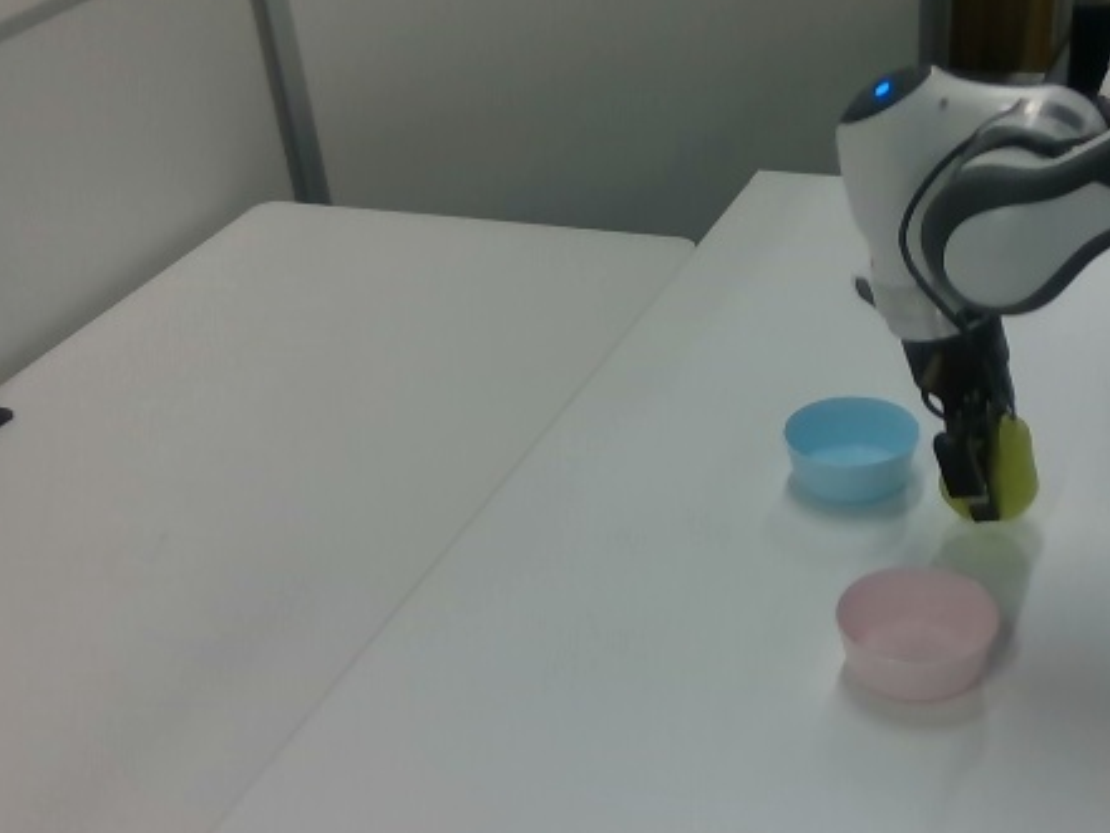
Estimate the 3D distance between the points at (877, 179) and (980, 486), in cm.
25.0
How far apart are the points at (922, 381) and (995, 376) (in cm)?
5.4
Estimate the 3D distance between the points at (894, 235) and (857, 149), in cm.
6.5
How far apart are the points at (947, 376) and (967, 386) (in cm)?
1.7
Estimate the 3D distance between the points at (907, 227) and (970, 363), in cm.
12.3
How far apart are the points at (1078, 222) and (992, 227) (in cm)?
5.1
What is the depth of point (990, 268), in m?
0.957
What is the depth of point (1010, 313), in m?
0.997
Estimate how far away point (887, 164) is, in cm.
103.6
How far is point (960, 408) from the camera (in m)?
1.153
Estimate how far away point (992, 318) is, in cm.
113.4
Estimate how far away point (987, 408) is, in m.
1.169
